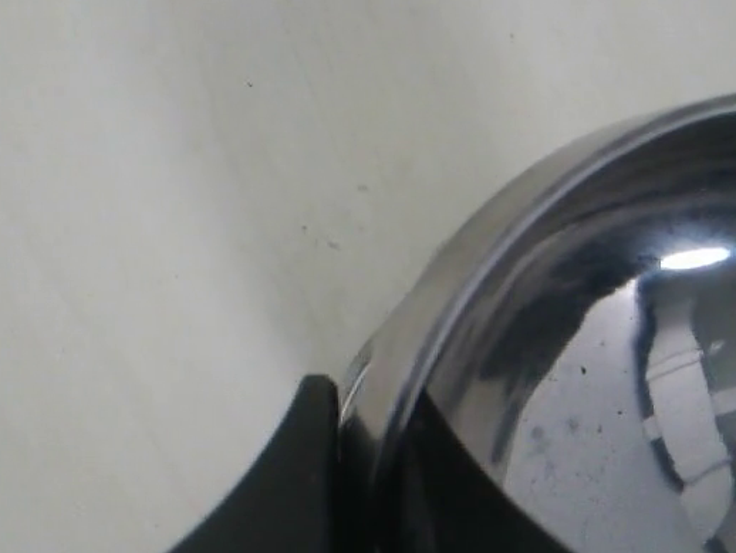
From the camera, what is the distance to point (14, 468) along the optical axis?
0.280m

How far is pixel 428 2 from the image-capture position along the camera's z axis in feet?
0.972

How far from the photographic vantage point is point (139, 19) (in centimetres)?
27.6

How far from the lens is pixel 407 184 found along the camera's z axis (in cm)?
30.0

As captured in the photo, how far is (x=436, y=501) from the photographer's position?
0.080 m

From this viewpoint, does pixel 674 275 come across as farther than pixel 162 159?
No

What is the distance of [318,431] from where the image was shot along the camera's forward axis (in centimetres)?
9.6

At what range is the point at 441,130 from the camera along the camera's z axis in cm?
30.1

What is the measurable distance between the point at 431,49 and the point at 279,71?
0.066 m

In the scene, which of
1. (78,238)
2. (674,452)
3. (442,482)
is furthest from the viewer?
(78,238)

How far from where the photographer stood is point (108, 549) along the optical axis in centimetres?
28.8

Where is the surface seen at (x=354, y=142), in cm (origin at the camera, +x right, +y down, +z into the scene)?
(-0.6, -5.7, 29.4)

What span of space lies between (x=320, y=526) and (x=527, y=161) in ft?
0.845

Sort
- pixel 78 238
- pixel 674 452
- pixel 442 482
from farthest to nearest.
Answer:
pixel 78 238 > pixel 674 452 > pixel 442 482

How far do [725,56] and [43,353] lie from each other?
0.324m

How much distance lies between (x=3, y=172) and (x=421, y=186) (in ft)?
0.549

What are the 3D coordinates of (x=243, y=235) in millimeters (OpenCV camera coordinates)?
(-52, -17, 289)

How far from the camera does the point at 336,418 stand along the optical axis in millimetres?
100

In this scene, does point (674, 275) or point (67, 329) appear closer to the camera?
point (674, 275)

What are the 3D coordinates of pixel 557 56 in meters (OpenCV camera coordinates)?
(0.084, -0.098, 0.308)

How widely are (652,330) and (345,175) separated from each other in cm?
16.4

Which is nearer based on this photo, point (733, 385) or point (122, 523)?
point (733, 385)

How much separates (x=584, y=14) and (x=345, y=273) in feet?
0.515
